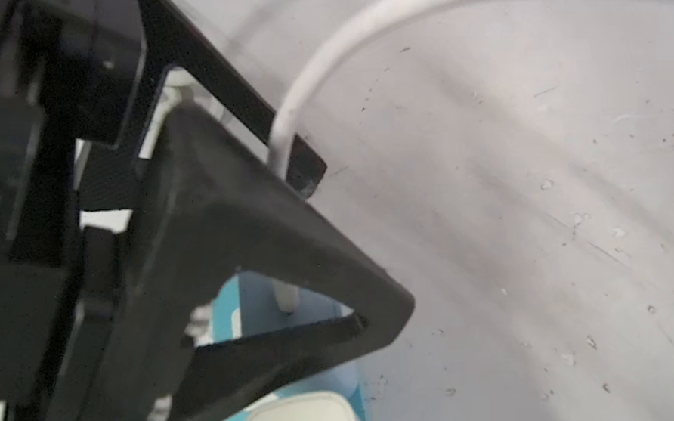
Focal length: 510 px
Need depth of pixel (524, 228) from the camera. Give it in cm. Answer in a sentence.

Pixel (524, 228) is at a depth of 21.5 centimeters.

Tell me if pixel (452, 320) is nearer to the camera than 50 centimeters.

yep

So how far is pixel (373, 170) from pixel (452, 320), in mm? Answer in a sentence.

The direct distance between pixel (373, 170) and pixel (452, 320) works out to 73 millimeters.

